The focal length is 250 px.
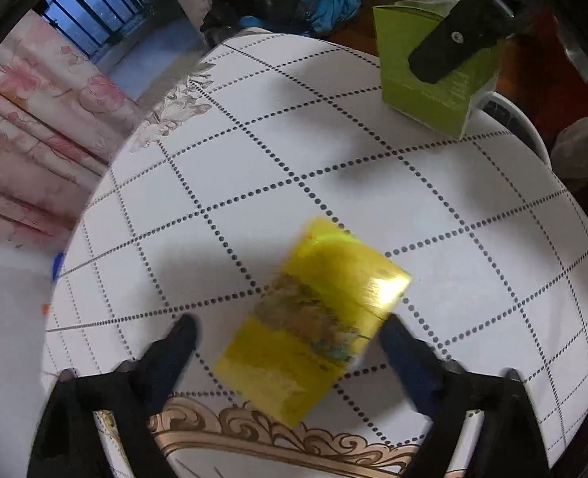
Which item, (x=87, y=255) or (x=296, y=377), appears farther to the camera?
(x=87, y=255)

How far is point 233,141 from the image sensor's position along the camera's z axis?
14.2 centimetres

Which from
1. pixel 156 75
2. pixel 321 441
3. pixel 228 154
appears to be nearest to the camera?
pixel 321 441

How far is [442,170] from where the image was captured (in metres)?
0.114

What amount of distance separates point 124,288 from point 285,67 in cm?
19.8

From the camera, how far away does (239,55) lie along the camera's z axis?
167 mm

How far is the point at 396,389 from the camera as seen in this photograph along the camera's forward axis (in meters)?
0.097

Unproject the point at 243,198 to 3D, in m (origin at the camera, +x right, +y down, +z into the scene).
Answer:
(-0.028, -0.023, 0.134)

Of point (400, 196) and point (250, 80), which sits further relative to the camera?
point (250, 80)

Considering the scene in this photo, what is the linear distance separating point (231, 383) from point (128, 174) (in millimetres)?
169

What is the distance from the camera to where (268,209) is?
0.420 ft

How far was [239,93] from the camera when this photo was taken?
152 millimetres

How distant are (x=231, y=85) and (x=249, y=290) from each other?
5.92 inches

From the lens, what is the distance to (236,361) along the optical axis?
10.5 cm

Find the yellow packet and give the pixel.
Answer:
[314, 321]

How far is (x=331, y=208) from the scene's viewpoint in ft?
0.399

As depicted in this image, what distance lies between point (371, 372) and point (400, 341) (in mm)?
37

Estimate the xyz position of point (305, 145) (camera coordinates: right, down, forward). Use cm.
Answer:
(0.7, -5.3, 13.2)
